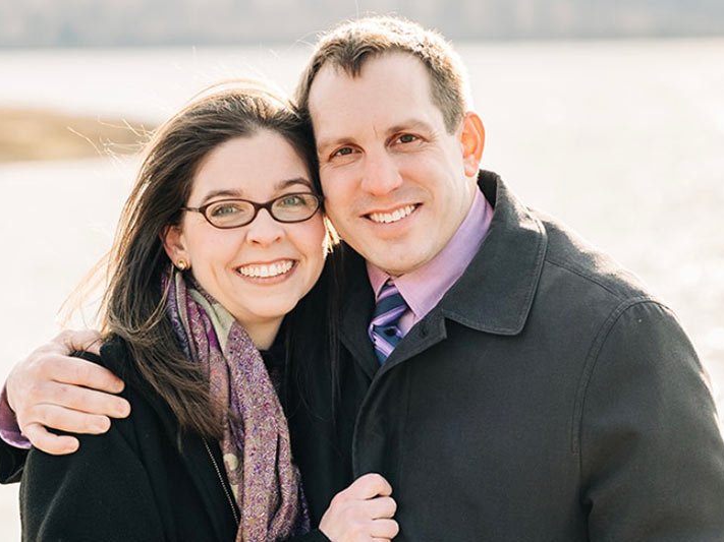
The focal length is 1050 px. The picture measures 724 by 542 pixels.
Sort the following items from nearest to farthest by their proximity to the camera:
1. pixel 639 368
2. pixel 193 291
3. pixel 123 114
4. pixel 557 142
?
pixel 639 368 < pixel 193 291 < pixel 557 142 < pixel 123 114

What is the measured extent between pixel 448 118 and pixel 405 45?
0.27 m

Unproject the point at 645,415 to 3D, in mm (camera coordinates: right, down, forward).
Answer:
(744, 380, 2758)

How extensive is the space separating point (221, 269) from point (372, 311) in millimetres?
506

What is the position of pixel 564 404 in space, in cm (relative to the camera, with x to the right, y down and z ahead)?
(55, 36, 287)

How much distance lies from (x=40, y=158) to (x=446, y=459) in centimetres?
2643

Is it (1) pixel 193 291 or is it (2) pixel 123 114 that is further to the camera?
(2) pixel 123 114

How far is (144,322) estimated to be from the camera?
327 centimetres

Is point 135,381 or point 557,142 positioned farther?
point 557,142

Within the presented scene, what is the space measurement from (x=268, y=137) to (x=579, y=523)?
4.90 feet

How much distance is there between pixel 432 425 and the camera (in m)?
3.06

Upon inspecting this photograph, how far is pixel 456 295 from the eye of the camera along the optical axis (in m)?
3.07

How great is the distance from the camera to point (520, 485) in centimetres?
291

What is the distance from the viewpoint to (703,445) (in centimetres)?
277

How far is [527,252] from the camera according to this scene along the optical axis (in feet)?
10.1

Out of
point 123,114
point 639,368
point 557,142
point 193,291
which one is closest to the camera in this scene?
point 639,368

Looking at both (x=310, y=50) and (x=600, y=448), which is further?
(x=310, y=50)

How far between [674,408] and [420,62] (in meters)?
1.30

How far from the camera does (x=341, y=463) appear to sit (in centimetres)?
333

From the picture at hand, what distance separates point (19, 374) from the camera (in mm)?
3220

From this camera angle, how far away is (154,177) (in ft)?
11.0

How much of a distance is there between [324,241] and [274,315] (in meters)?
0.30

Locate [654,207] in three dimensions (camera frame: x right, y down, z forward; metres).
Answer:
(5.44, -1.18, 19.53)
